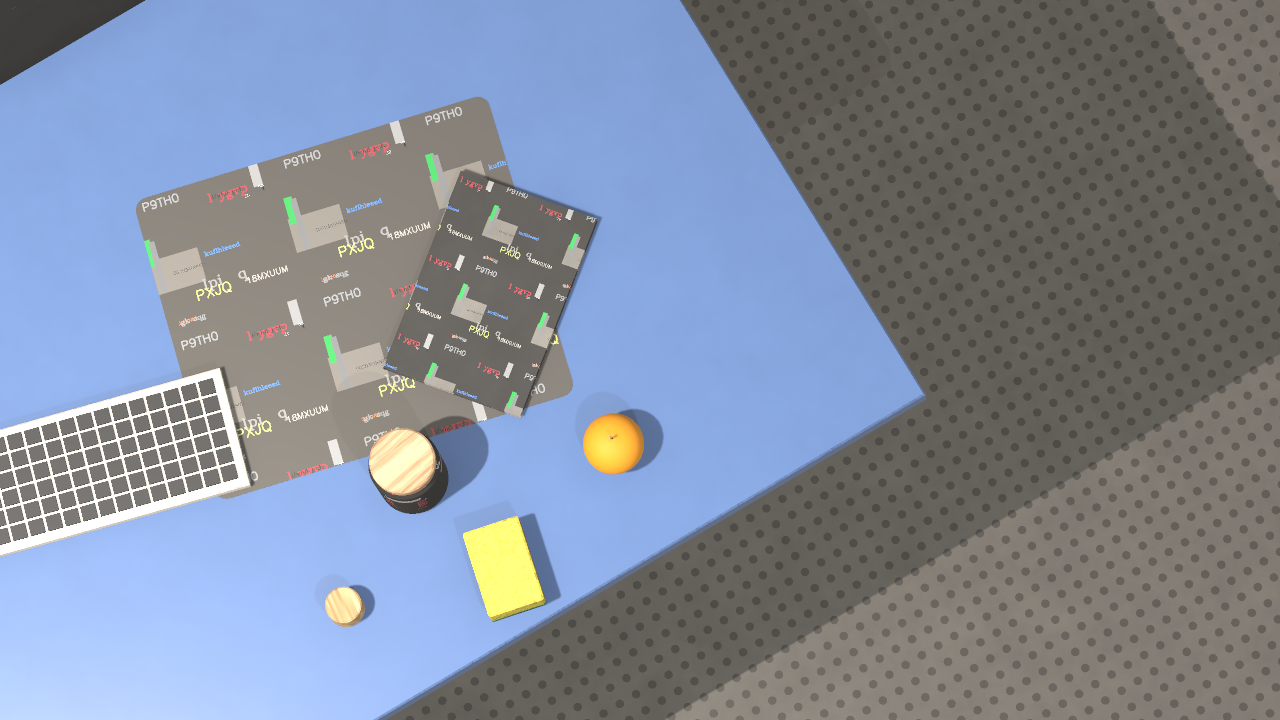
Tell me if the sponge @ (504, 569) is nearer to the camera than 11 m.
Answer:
Yes
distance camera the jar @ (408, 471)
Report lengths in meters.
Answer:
4.84 m
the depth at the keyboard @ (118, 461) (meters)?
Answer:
4.96 m
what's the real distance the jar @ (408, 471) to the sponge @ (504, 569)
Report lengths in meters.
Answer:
0.15 m
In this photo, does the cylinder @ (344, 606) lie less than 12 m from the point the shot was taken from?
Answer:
Yes
